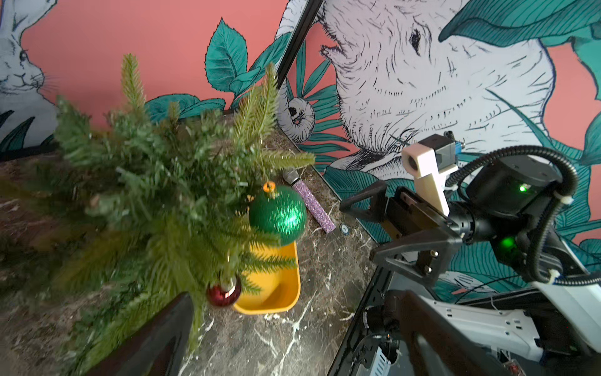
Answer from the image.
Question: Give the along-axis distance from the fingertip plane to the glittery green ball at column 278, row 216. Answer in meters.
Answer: That'd be 0.094 meters.

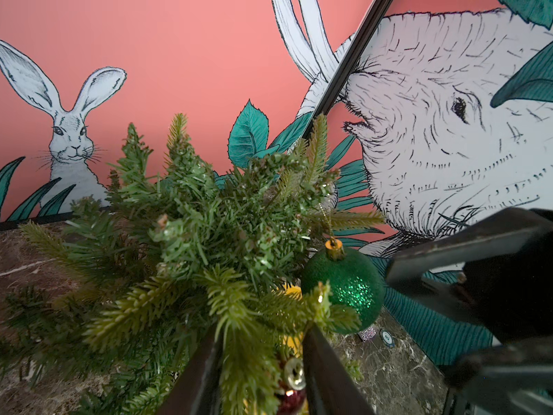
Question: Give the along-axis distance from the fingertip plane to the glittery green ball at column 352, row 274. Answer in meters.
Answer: That'd be 0.055 meters.

